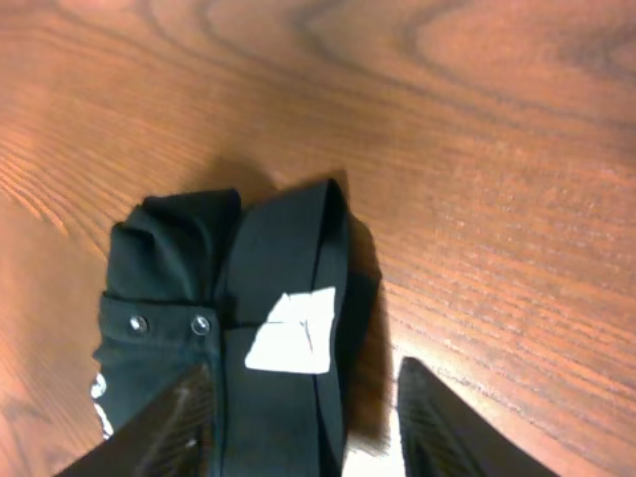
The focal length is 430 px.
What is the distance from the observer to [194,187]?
14.25 inches

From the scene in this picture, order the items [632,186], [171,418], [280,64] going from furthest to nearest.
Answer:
[280,64] > [632,186] > [171,418]

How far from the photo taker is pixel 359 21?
30.0 cm

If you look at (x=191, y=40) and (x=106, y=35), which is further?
(x=106, y=35)

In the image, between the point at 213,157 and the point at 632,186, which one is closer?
the point at 632,186

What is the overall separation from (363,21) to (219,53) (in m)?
0.133

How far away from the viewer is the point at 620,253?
0.218m

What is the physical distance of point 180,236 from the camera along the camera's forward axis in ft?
0.914

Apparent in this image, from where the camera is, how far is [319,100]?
1.015ft

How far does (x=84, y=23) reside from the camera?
1.536ft

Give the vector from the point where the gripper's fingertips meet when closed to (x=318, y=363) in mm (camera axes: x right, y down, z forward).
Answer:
(4, 38, 154)

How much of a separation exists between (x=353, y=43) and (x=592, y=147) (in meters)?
0.165

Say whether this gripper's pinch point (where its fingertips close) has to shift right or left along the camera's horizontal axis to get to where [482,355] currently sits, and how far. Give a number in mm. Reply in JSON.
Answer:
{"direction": "right", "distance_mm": 96}

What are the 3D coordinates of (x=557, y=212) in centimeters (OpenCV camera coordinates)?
(12.7, -1.4, 23.3)

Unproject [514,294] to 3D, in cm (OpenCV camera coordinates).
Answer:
(10.7, 3.1, 23.9)

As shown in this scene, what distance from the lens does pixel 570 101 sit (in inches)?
9.22

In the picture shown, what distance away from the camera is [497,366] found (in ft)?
0.785

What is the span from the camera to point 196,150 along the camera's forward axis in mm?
364

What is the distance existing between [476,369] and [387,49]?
8.20 inches

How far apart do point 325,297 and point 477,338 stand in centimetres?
8.9

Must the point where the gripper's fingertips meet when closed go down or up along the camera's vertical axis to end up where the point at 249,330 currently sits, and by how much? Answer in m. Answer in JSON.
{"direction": "down", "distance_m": 0.022}

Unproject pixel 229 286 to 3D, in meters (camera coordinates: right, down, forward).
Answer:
(-0.057, 0.031, 0.276)

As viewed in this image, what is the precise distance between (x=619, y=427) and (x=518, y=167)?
13.8cm

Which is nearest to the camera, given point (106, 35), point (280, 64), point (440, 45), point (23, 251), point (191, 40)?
point (440, 45)

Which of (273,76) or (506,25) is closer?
(506,25)

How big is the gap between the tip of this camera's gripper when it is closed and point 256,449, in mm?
178

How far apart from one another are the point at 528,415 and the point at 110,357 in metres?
0.258
